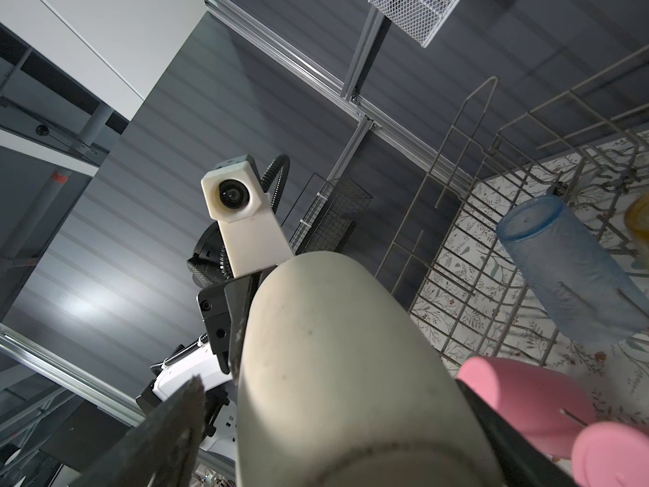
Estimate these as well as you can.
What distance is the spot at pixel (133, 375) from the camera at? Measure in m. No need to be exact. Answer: 0.75 meters
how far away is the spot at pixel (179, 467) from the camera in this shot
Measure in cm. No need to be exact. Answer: 7 centimeters
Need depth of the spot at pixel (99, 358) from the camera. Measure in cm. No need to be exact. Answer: 74 centimeters
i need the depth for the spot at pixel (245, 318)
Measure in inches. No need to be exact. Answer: 6 inches
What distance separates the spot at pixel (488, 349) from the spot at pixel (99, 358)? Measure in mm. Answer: 938 millimeters
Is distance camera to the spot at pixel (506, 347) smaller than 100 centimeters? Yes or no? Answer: yes
